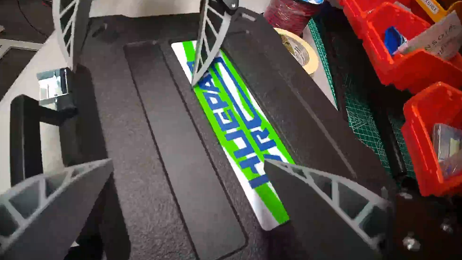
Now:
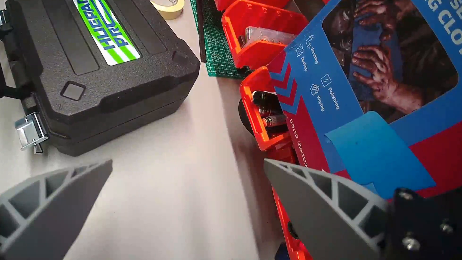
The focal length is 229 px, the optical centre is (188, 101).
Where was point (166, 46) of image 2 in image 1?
[349, 179]
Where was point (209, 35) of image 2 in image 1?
[352, 111]
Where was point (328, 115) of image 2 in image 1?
out of view
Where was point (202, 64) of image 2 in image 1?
hidden
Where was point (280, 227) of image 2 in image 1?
out of view
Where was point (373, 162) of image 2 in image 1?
out of view
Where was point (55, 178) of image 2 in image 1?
on the gripper
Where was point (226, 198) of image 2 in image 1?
out of view
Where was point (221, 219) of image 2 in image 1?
out of view
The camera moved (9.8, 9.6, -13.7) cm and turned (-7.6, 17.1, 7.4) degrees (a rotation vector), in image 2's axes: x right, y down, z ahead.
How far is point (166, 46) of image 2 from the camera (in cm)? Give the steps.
Same point in image 1: (349, 179)
Lens distortion: too large to triangulate
Depth by eye ≈ 31.6 cm
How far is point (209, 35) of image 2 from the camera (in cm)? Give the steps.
Same point in image 1: (352, 111)
Lens distortion: too large to triangulate
Depth by eye ≈ 54.4 cm
